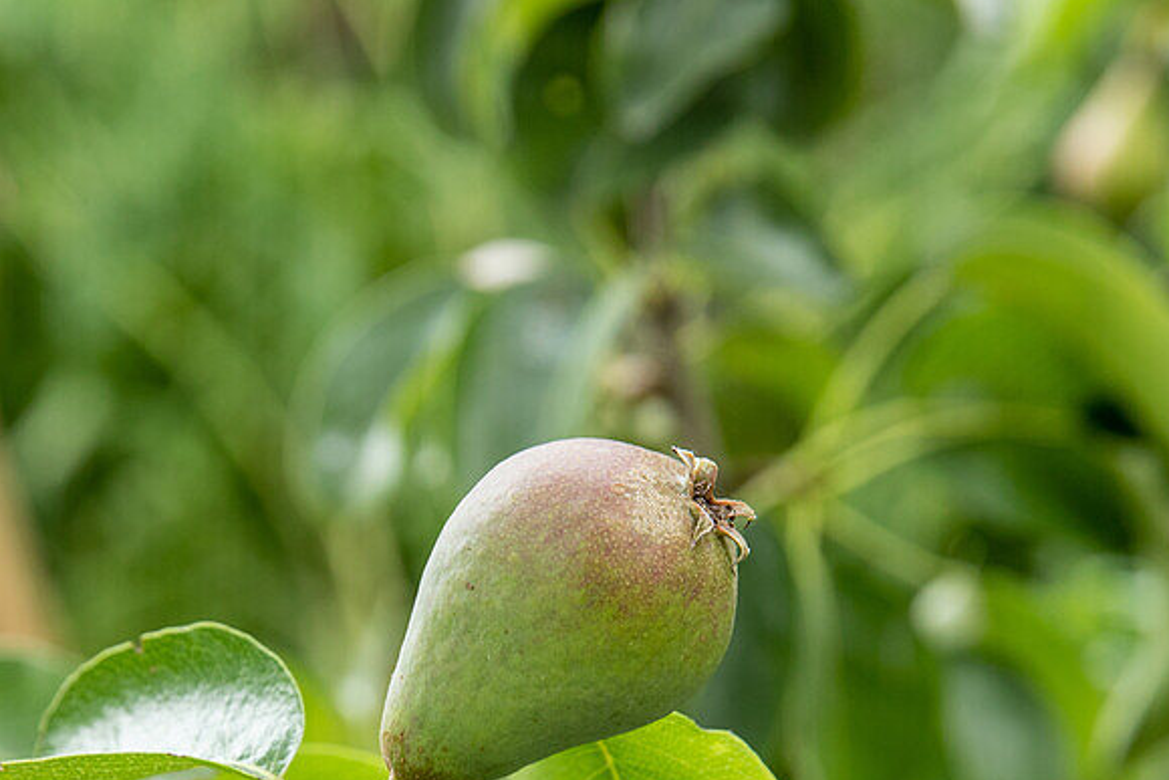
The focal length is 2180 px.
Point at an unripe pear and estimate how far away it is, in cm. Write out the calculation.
Pixel: (561, 609)
Edges: (387, 764), (712, 472)
Apparent span = √((712 - 387)² + (764 - 472)²) = 437 px
Physical span ≈ 5.0 cm
Distance from the camera = focal length · physical span / apparent span = 2180 · 5.0 / 437 = 24.9 cm
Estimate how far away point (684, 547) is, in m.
0.24
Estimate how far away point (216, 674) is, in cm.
27.9
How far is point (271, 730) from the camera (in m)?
0.27
